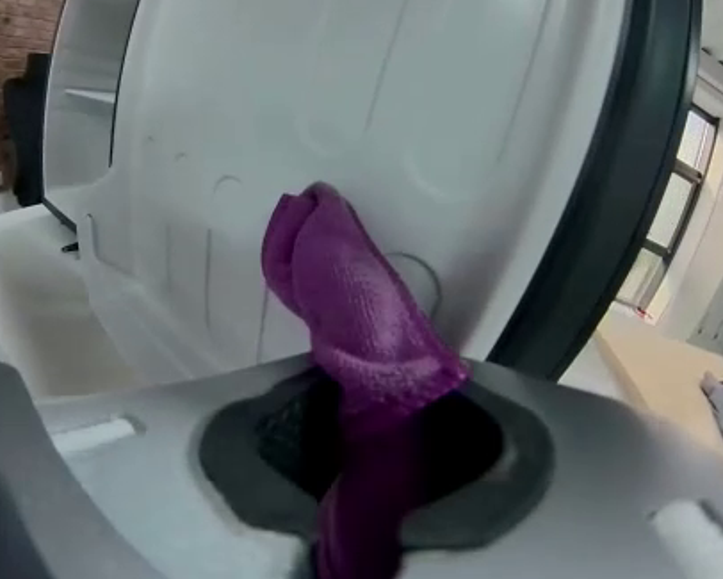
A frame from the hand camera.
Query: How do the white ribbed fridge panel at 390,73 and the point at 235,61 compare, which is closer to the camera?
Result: The white ribbed fridge panel at 390,73 is closest.
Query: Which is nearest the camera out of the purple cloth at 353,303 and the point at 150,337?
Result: The purple cloth at 353,303 is the nearer one.
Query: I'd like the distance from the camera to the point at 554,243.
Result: Roughly 86 millimetres.
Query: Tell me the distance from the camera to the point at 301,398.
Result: Its depth is about 82 millimetres.
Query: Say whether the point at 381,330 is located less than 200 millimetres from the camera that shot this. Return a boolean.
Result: True
